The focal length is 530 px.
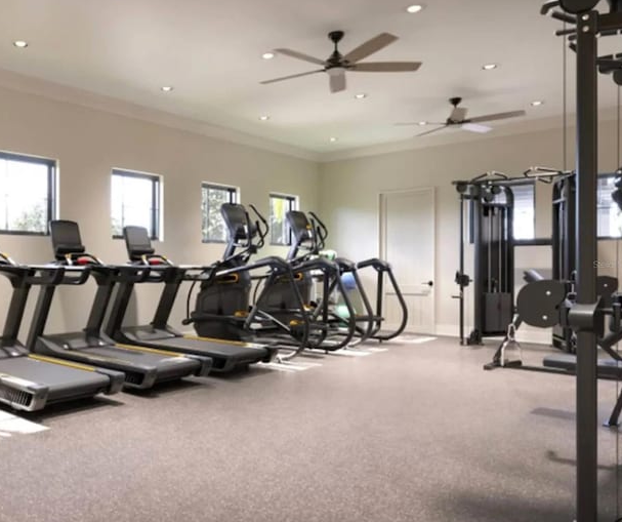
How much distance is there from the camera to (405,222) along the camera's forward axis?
9.06 m

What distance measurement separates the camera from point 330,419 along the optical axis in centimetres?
373

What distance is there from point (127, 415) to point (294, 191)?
6.34m

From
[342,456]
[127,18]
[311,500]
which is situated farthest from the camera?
[127,18]

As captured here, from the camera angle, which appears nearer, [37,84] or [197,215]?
[37,84]

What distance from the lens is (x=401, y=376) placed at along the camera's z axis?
5208 mm

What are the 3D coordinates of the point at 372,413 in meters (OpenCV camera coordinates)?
(0.45, 1.12, 3.89)

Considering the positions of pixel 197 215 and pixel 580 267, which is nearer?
pixel 580 267

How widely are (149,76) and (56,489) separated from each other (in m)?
4.74

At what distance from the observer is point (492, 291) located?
7129 millimetres

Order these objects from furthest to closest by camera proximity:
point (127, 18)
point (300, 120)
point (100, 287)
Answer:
point (300, 120)
point (100, 287)
point (127, 18)

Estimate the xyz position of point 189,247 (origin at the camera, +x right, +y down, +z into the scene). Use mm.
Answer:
(-1790, -195, 7783)

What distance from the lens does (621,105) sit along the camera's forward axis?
661cm

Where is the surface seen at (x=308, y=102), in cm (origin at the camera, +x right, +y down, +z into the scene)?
(-3, -205, 688)

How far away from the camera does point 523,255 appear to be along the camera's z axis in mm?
7821

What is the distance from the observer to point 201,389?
184 inches

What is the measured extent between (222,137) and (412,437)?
6.15 m

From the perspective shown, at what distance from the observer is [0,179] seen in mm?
5932

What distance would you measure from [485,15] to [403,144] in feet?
14.8

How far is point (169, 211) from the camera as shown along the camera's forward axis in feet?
24.7

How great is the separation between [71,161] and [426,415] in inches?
201

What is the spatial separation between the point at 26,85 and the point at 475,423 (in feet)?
19.2

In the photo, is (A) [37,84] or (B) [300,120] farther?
(B) [300,120]
